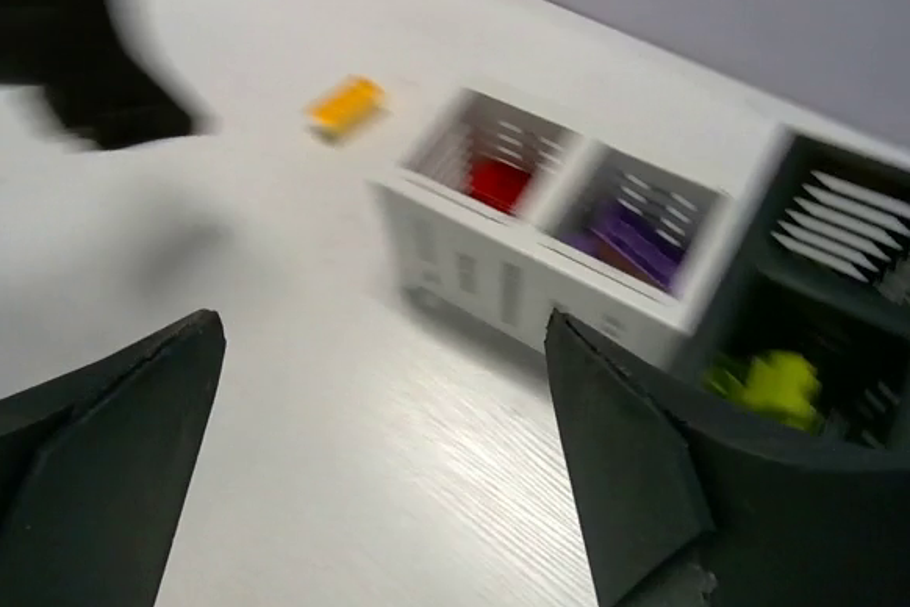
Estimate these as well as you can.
For the white box at <488, 272> to get to the lime green lego at <770, 380>, it must be dragged across the image to the right.
In image terms, the vertical direction the white box at <488, 272> must move to reach the lime green lego at <770, 380> is down.
